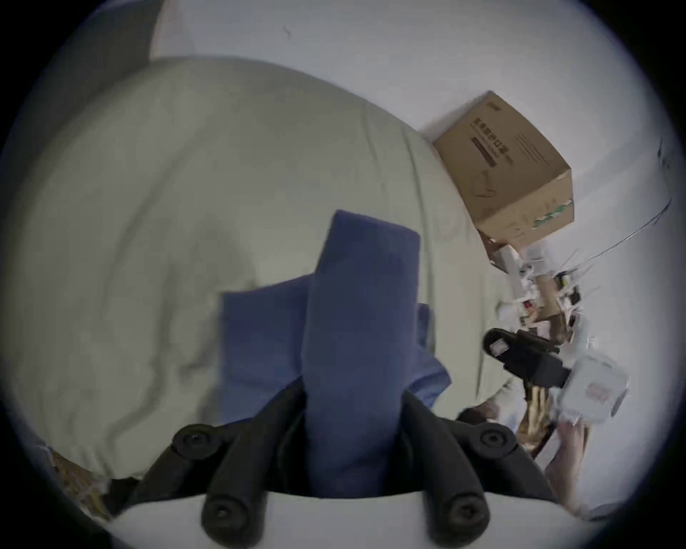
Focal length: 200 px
[INFO] line length the surface at (478, 310) to the surface at (483, 366): 6 inches
[INFO] the surface at (493, 160) camera depth: 24 inches
[INFO] nearer the camera, the surface at (499, 299) or the surface at (227, 131): the surface at (227, 131)
